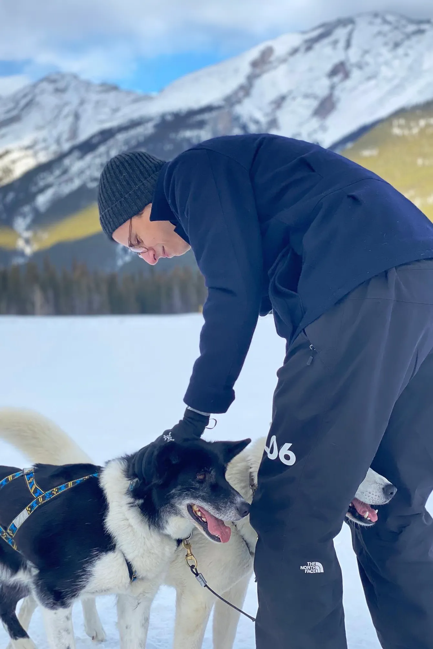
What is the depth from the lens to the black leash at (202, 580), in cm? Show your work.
Edge pixels: (184, 539), (253, 622)
Actual size across the view ≈ 29.2 cm
Size in the image = √((253 - 184)² + (622 - 539)²) = 108 px
Focal length ≈ 560 px
Depth = focal length × actual size / size in the image = 560 × 29.2 / 108 = 151.4 cm
